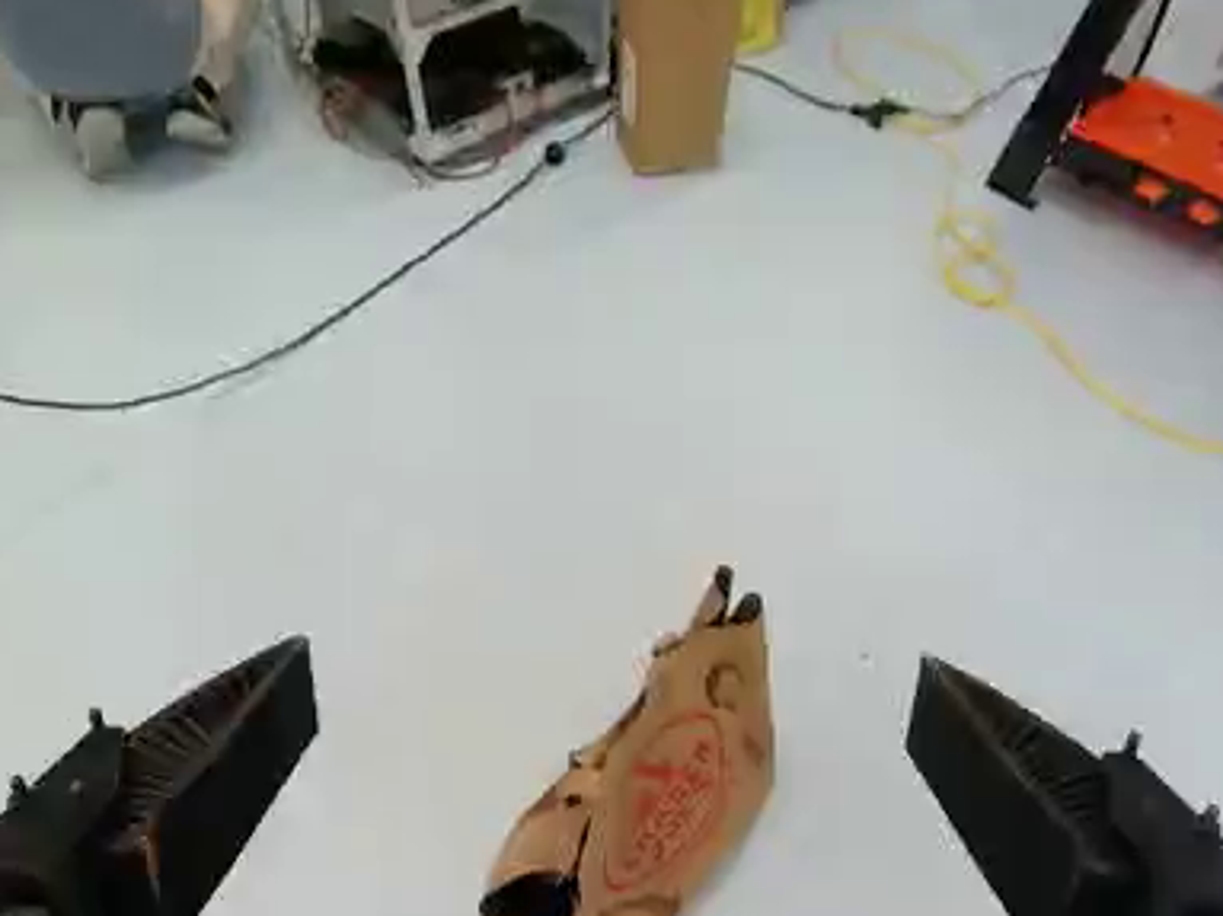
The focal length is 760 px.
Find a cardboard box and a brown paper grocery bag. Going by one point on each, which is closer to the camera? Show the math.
Cardboard box: at (678, 33), depth ≈ 149.1 cm
Brown paper grocery bag: at (665, 818), depth ≈ 73.9 cm
Depths: 73.9 < 149.1
Closer: brown paper grocery bag
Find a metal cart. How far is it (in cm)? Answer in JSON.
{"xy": [483, 7], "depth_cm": 148.0}
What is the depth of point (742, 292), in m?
1.46
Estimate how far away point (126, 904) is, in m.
0.11
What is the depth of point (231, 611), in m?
1.02
